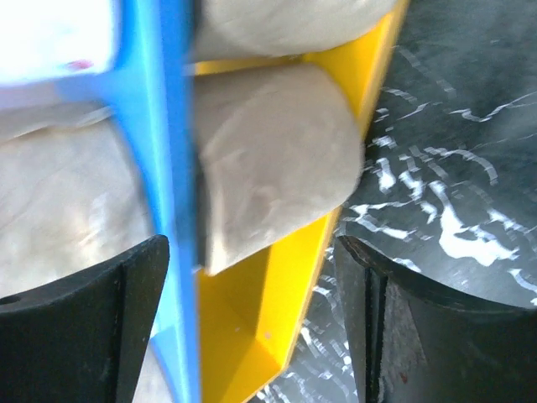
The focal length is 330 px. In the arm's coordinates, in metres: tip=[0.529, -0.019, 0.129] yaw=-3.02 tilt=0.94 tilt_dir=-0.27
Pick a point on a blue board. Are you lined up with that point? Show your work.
Blue board: pixel (148, 91)
Where the gripper would land, going straight down: (396, 170)
Offset right in the image ≈ -0.028 m
Offset up in the image ≈ 0.064 m
Image right, in the arm's axes = (cos(yaw), sin(yaw)) = (cos(-3.02), sin(-3.02)) = (-0.993, -0.121)
Image up, in the arm's axes = (-sin(yaw), cos(yaw)) = (0.121, -0.993)
Move = offset right × image right + offset up × image up = -0.028 × (-0.993, -0.121) + 0.064 × (0.121, -0.993) = (0.036, -0.060) m
Target = tip + move = (0.529, -0.019) + (0.036, -0.060) = (0.565, -0.079) m
Length of the move = √(0.036² + (-0.060)²) = 0.070 m
Lined up (within 0.02 m)? 0.070 ≥ 0.02, so no
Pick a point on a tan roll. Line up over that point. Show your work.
Tan roll: pixel (280, 146)
Where the gripper would land, going straight down: (396, 170)
Offset right in the image ≈ -0.027 m
Offset up in the image ≈ 0.027 m
Image right, in the arm's axes = (cos(yaw), sin(yaw)) = (cos(-3.02), sin(-3.02)) = (-0.993, -0.121)
Image up, in the arm's axes = (-sin(yaw), cos(yaw)) = (0.121, -0.993)
Move = offset right × image right + offset up × image up = -0.027 × (-0.993, -0.121) + 0.027 × (0.121, -0.993) = (0.030, -0.024) m
Target = tip + move = (0.529, -0.019) + (0.030, -0.024) = (0.559, -0.043) m
Length of the move = √(0.030² + (-0.024)²) = 0.038 m
Already lined up (within 0.02 m)? 0.038 ≥ 0.02, so no
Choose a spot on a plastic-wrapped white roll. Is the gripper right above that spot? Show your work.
Plastic-wrapped white roll: pixel (237, 28)
Where the gripper would land, going straight down: (396, 170)
Offset right in the image ≈ -0.024 m
Offset up in the image ≈ 0.084 m
Image right, in the arm's axes = (cos(yaw), sin(yaw)) = (cos(-3.02), sin(-3.02)) = (-0.993, -0.121)
Image up, in the arm's axes = (-sin(yaw), cos(yaw)) = (0.121, -0.993)
Move = offset right × image right + offset up × image up = -0.024 × (-0.993, -0.121) + 0.084 × (0.121, -0.993) = (0.034, -0.081) m
Target = tip + move = (0.529, -0.019) + (0.034, -0.081) = (0.563, -0.100) m
Length of the move = √(0.034² + (-0.081)²) = 0.088 m
Lined up (within 0.02 m)? 0.088 ≥ 0.02, so no
